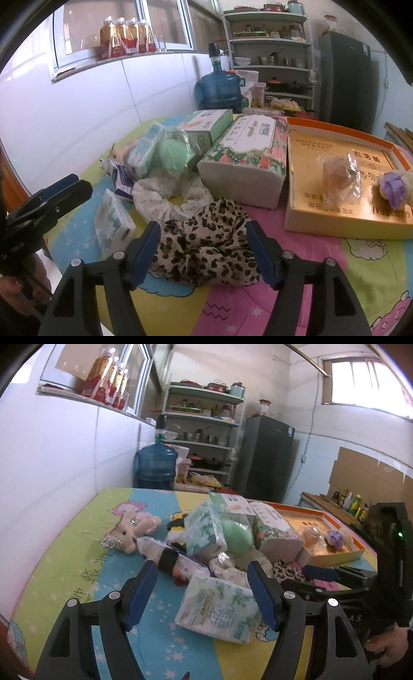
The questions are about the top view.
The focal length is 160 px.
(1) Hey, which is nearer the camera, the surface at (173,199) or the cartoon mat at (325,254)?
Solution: The cartoon mat at (325,254)
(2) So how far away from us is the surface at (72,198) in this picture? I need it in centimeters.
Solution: About 9.4 centimeters
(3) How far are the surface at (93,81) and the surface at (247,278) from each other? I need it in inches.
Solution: About 21.7 inches
